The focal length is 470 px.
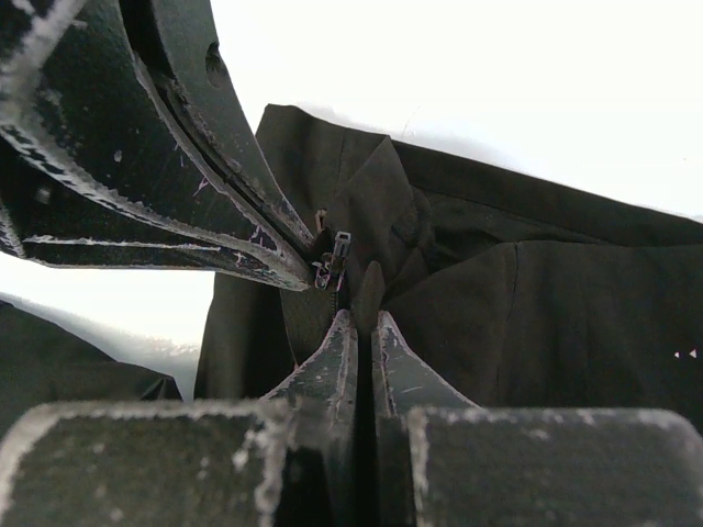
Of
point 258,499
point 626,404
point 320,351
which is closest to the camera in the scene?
point 258,499

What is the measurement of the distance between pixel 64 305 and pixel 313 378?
0.934ft

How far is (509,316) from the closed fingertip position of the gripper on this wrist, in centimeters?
14.4

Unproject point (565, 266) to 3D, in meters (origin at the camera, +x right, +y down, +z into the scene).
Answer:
(0.127, 0.002, 0.277)

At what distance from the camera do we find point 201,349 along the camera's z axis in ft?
0.945

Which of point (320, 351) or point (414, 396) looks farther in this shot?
point (320, 351)

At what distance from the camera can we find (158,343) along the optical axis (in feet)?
0.996

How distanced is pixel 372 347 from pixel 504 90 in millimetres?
262

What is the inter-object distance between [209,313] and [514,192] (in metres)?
0.205

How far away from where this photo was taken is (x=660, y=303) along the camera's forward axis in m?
0.271

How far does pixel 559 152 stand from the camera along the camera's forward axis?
0.304 meters

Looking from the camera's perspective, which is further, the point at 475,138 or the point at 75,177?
the point at 475,138

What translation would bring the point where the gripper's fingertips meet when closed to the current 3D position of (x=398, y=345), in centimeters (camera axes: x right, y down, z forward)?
(0.7, 0.1, -3.9)

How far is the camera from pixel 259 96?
32.4 cm

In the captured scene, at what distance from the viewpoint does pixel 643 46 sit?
0.309 meters

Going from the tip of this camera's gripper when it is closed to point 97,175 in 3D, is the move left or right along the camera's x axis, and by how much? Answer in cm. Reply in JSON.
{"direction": "left", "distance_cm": 4.3}

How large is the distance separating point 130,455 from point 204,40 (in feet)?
0.273

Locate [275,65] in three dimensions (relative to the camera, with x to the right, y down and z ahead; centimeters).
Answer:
(-5.2, -13.6, 32.6)

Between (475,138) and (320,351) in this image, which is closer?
(320,351)

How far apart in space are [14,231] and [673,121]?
1.171 ft

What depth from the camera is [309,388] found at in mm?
87

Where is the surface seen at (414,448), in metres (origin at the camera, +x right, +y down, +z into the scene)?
(0.004, 0.013, 0.033)

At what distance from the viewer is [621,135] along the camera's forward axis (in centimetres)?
30.2

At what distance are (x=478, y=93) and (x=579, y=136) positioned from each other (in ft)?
0.236

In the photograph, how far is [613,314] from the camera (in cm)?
27.0

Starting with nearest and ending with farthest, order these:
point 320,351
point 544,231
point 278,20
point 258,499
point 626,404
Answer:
point 258,499 → point 320,351 → point 626,404 → point 544,231 → point 278,20

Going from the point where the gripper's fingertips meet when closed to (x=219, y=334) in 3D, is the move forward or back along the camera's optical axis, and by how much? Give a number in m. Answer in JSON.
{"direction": "forward", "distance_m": 0.128}
